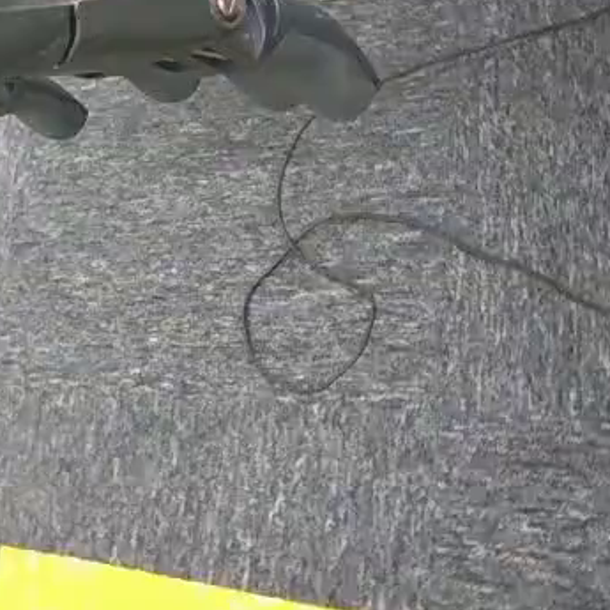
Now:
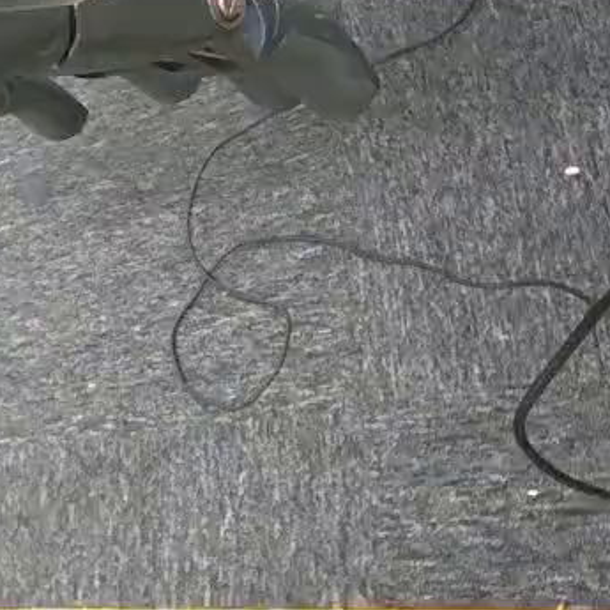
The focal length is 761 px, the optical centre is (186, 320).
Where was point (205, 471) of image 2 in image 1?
[261, 450]
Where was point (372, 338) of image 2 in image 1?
[461, 341]
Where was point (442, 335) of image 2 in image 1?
[541, 351]
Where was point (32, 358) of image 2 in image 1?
[95, 300]
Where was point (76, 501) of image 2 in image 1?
[123, 456]
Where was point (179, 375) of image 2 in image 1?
[247, 345]
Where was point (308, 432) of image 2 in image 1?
[377, 429]
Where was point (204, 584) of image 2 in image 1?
[244, 565]
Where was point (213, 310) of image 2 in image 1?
[292, 282]
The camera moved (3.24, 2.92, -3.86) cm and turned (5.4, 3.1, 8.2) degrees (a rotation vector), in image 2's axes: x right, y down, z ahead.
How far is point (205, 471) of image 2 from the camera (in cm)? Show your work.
In image 1: (261, 450)
Lens distortion: small
With the camera's turn undone = (261, 450) rotated by (-5.4, -3.1, -8.2) degrees = (244, 515)
Shift in y = 515 − 471 = 44 px
Pixels from centre = 515 − 320 = 195 px
Depth = (focal length × move down − pixels from centre × move ahead) ÷ shift = (761 × 2.92 − 195 × (-3.86)) ÷ 44 = (2222.12 − (-752.7)) ÷ 44 = 2974.82 ÷ 44 = 67.6 cm
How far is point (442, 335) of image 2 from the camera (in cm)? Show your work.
In image 1: (541, 351)
Lens distortion: small
With the camera's turn undone = (541, 351) rotated by (-5.4, -3.1, -8.2) degrees = (500, 374)
Shift in x = 500 − 442 = 58 px
Pixels from centre = 500 − 186 = 314 px
Depth = (focal length × move right − pixels from centre × move ahead) ÷ shift = (761 × 3.24 − 314 × (-3.86)) ÷ 58 = (2465.64 − (-1212.04)) ÷ 58 = 3677.68 ÷ 58 = 63.4 cm
